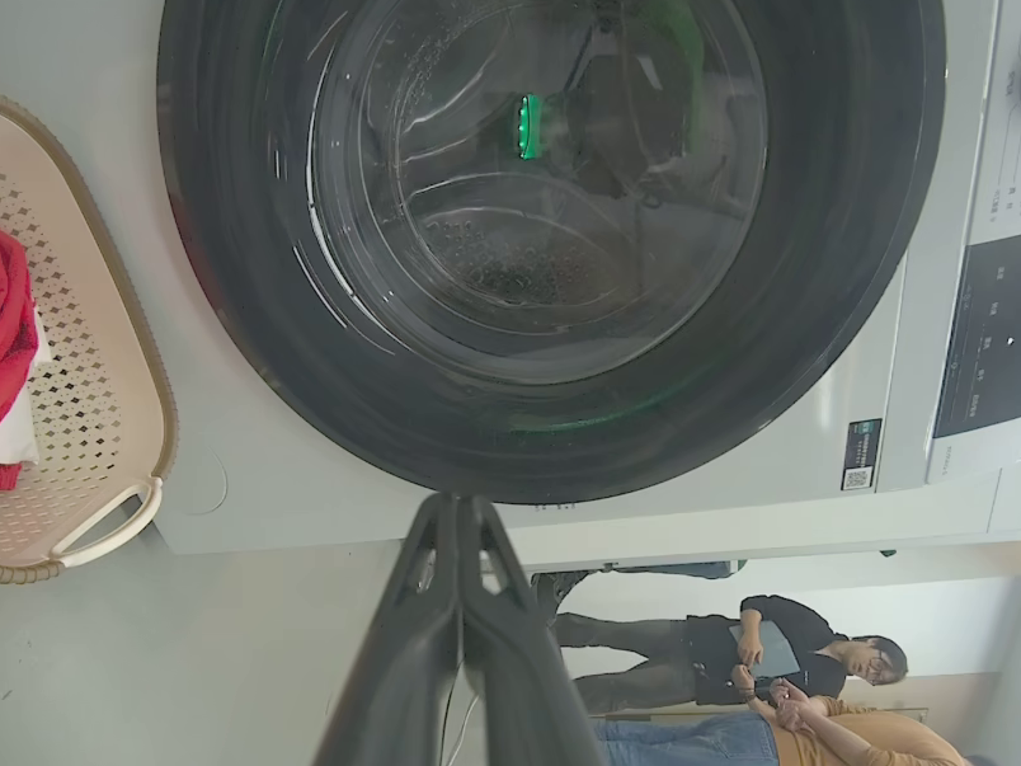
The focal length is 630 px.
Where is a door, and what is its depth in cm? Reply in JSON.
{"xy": [547, 441], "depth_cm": 47.0}
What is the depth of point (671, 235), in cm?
42.1
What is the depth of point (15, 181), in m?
0.391
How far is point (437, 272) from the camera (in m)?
0.463
